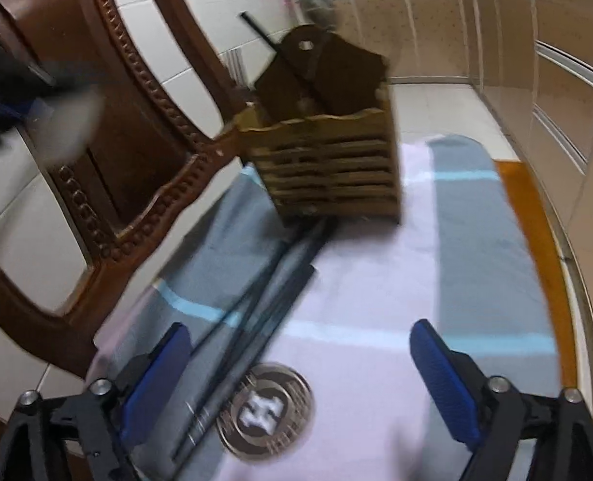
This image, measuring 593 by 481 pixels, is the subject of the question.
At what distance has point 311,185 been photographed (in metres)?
0.291

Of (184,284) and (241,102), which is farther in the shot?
(241,102)

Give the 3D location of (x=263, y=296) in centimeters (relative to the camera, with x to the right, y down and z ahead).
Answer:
(-3.1, 5.3, 27.3)

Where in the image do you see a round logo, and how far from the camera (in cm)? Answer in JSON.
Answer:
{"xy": [265, 412], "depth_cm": 18.7}

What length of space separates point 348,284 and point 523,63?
1120 mm

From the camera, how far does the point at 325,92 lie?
0.868 feet

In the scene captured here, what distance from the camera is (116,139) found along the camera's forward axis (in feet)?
0.797

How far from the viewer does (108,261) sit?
0.232 m

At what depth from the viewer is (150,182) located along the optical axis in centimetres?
28.0

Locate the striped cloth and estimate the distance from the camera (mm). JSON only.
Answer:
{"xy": [380, 291], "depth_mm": 238}

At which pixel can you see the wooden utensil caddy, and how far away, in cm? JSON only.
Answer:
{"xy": [330, 166], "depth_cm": 26.3}

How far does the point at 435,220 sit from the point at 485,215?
0.053 m

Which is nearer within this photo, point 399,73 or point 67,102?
point 67,102

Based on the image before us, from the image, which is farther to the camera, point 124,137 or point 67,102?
point 124,137

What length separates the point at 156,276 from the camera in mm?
293

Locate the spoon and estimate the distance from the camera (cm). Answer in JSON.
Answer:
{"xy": [65, 128], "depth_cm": 19.4}

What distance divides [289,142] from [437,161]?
197mm

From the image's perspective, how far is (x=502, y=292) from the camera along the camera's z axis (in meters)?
0.190

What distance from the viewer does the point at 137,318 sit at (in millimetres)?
251

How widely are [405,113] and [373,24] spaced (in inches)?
31.07

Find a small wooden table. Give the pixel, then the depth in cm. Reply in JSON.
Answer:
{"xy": [543, 238], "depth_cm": 21.6}

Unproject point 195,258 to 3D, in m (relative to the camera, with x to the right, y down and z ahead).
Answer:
(-0.119, 0.022, 0.340)
